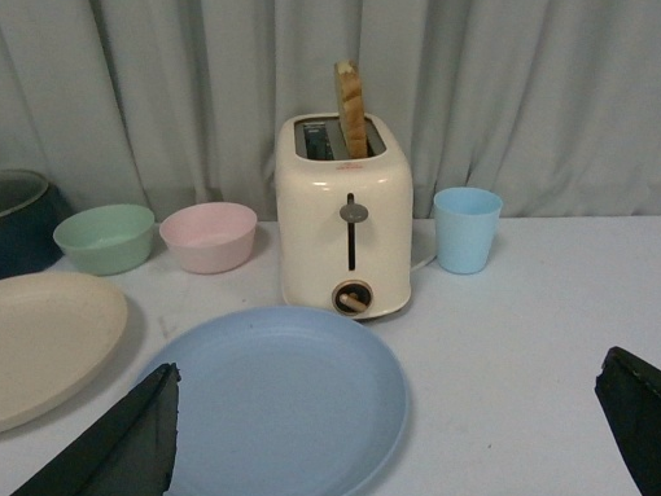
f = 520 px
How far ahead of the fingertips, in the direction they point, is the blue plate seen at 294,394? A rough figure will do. 0.24m ahead.
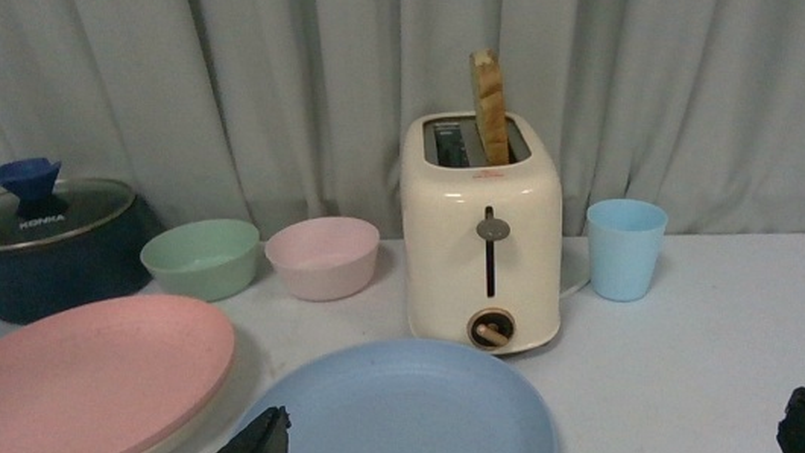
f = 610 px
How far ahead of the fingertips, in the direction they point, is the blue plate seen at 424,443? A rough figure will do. 0.24m ahead.
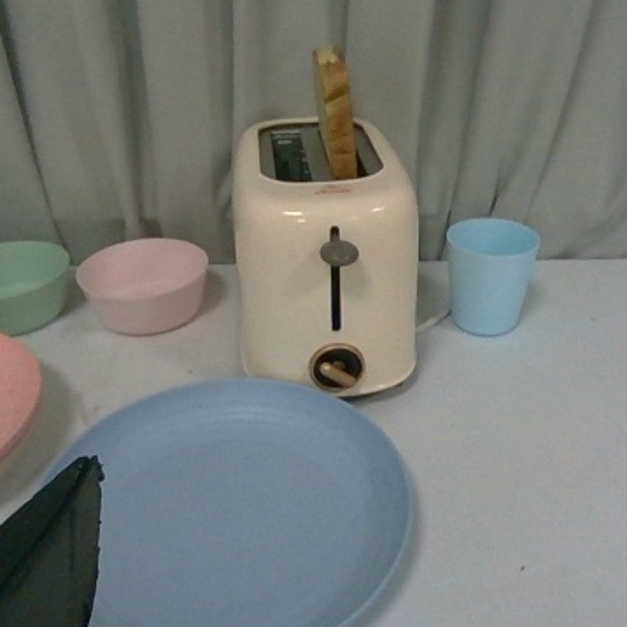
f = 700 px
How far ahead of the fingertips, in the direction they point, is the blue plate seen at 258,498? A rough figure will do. 0.24m ahead.
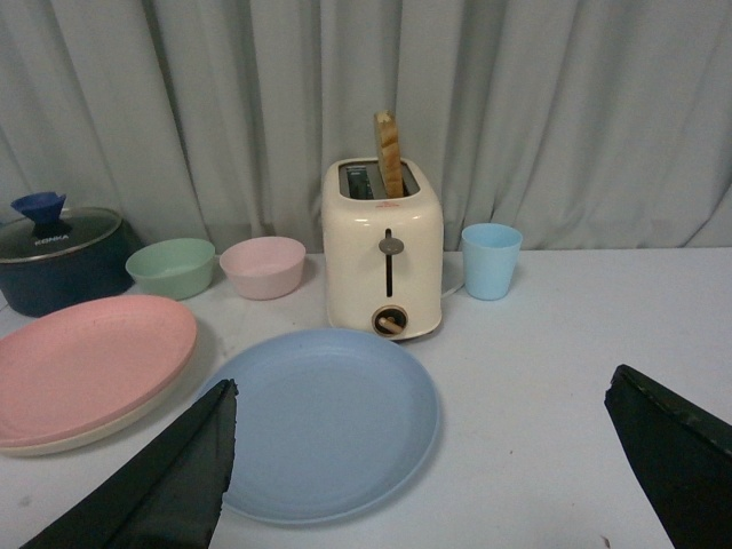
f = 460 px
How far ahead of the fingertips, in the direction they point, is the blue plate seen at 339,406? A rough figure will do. 0.24m ahead.
